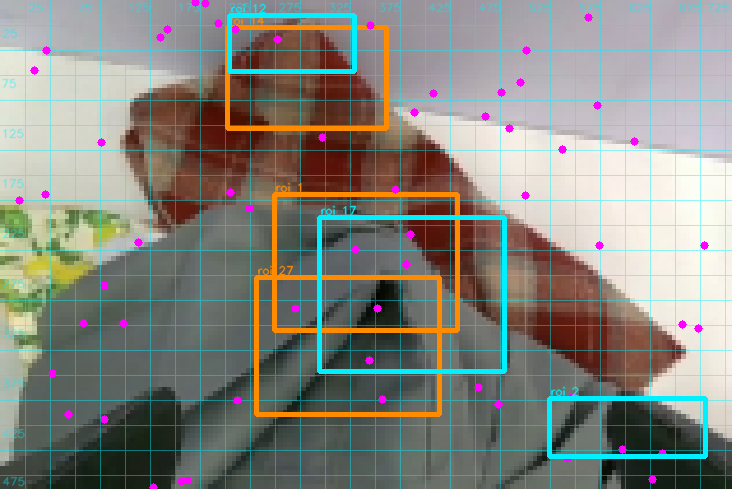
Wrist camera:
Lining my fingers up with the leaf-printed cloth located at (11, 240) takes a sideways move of 25.6 cm to the left.
